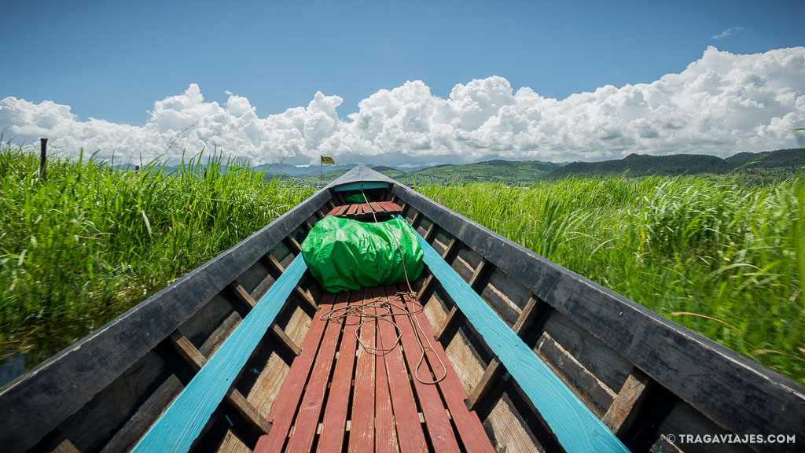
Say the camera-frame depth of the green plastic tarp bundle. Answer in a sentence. The green plastic tarp bundle appears at a camera distance of 7.2 ft.
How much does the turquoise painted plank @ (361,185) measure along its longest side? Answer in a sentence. The longest side of the turquoise painted plank @ (361,185) is approximately 2.1 ft.
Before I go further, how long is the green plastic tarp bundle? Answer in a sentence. The maximum extent of the green plastic tarp bundle is roughly 2.4 ft.
